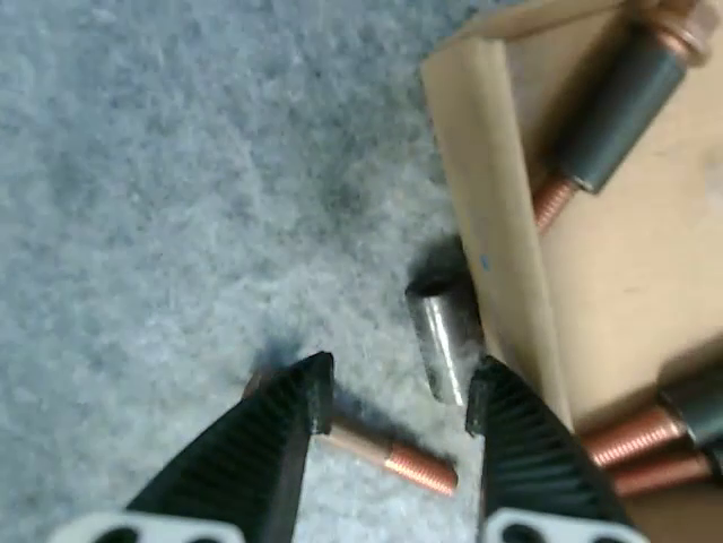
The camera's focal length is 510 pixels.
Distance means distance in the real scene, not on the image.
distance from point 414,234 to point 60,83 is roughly 0.10 meters
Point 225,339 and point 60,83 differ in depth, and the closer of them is point 60,83.
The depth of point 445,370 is 0.15 meters.
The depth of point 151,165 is 0.14 meters.
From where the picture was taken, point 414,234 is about 0.15 meters away.
